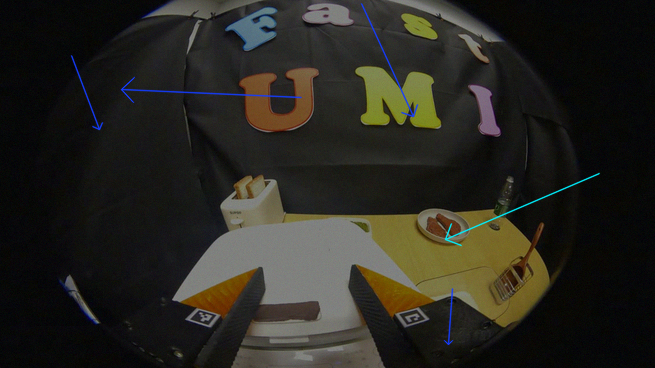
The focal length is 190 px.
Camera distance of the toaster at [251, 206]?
15.8 in
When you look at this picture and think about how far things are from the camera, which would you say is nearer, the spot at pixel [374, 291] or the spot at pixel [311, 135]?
The spot at pixel [374, 291]
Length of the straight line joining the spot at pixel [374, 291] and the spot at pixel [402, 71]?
32.5 in
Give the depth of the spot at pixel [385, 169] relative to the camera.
27.6 in
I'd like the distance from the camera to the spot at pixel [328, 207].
29.8 in
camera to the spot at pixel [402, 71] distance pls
22.6 in
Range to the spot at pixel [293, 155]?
26.9 in
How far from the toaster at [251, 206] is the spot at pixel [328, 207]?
15.9 in
